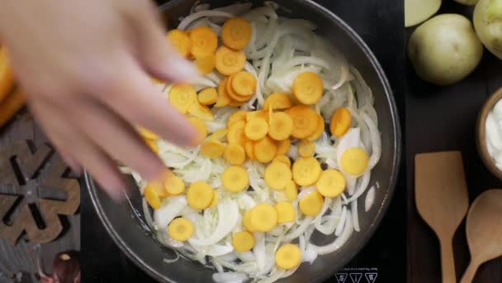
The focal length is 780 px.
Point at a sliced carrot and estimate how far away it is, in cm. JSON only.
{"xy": [303, 121], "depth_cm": 68.1}
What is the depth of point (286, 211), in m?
0.68
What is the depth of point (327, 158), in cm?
69.4
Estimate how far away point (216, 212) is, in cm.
70.0
